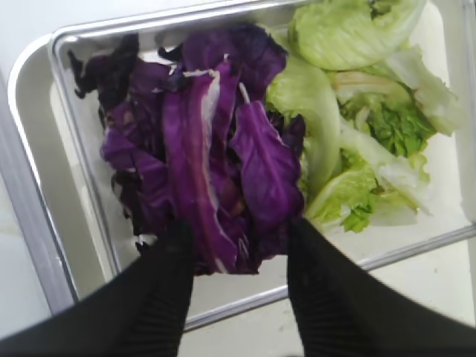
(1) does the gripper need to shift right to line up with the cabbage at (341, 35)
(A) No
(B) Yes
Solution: B
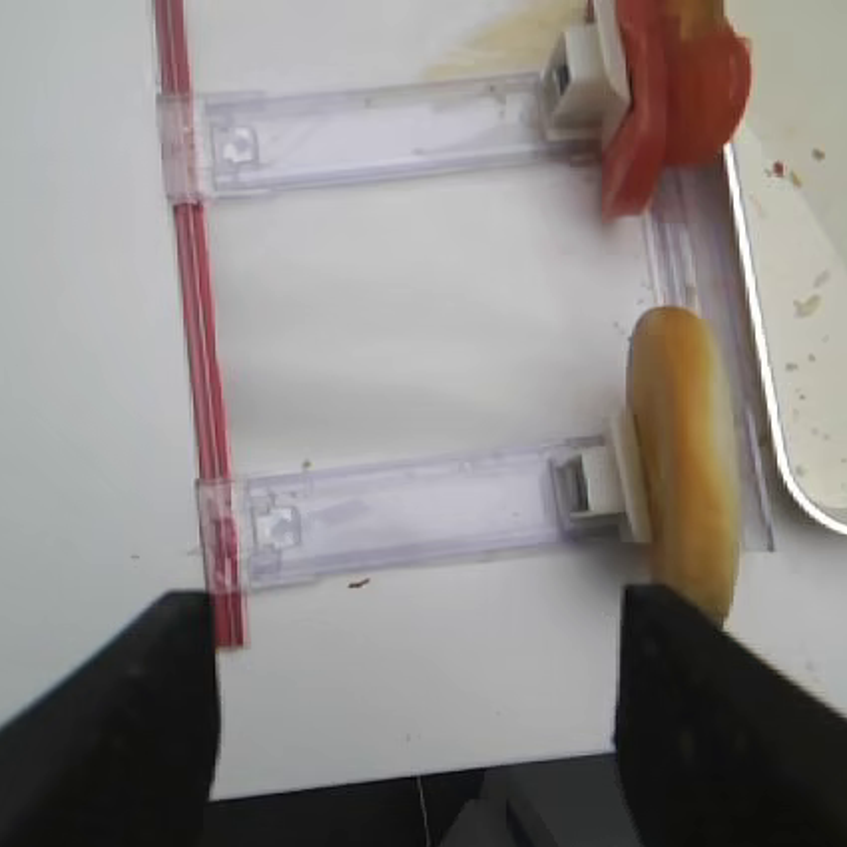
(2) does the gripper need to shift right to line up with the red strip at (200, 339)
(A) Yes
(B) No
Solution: B
